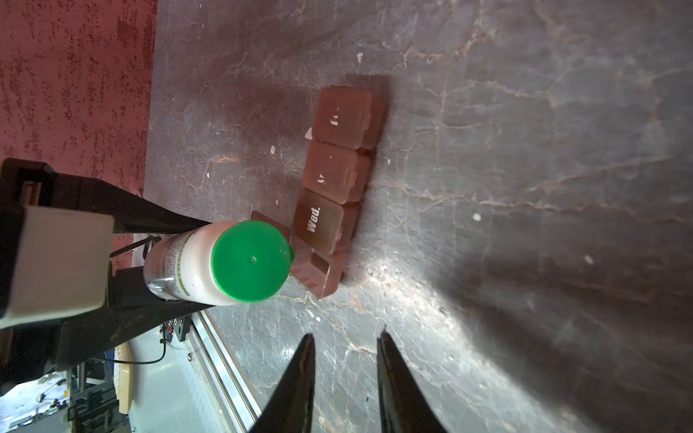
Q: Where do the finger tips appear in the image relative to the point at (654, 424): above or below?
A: The finger tips appear above the point at (654, 424) in the image.
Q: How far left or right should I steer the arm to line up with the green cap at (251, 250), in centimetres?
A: It's 4.6 cm left.
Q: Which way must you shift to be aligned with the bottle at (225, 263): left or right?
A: Left, no doubt.
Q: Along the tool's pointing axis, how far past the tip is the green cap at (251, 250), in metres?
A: Looks like 0.043 m.
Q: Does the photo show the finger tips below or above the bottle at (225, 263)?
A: The finger tips appear below the bottle at (225, 263) in the photo.
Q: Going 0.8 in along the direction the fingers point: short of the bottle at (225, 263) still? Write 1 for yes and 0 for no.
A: 1
